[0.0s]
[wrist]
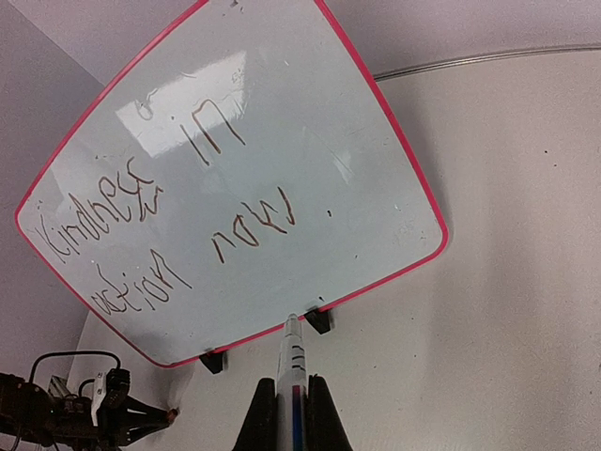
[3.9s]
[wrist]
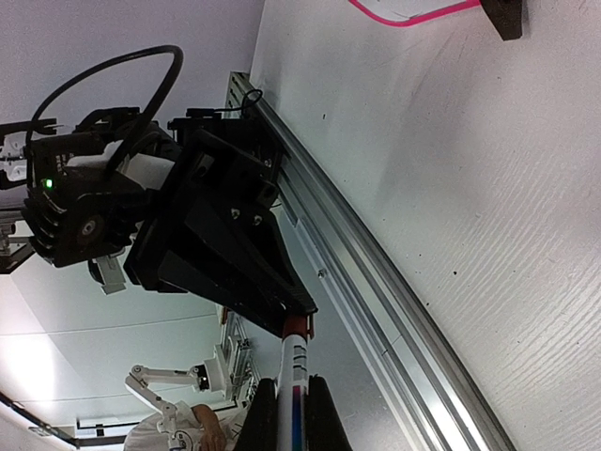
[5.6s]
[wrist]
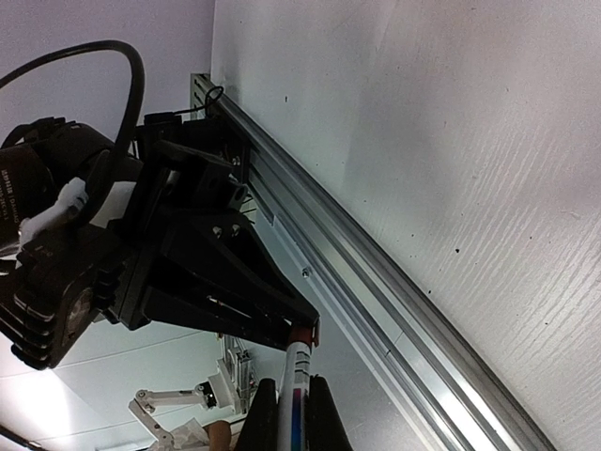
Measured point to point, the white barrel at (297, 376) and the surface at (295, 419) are 0.027 metres apart.
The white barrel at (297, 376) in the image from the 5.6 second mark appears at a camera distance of 0.100 metres.
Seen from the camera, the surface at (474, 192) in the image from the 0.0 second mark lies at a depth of 0.324 metres.
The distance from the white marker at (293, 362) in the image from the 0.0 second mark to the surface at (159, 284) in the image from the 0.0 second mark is 0.254 metres.
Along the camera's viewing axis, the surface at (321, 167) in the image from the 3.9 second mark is 0.389 metres out.
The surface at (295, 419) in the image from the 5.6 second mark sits 0.073 metres from the camera.
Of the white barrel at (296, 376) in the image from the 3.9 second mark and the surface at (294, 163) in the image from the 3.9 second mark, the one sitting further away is the surface at (294, 163) in the image from the 3.9 second mark.
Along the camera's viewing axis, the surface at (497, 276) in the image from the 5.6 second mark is 0.158 metres out.
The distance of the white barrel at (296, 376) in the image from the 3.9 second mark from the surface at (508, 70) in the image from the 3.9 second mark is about 0.208 metres.
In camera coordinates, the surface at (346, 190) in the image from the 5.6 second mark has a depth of 0.274 metres.
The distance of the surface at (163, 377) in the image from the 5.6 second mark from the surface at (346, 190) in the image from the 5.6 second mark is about 2.042 metres.
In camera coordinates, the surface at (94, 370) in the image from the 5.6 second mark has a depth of 1.495 metres.
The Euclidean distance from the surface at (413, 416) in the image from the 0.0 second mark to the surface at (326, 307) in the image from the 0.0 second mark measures 0.145 metres.
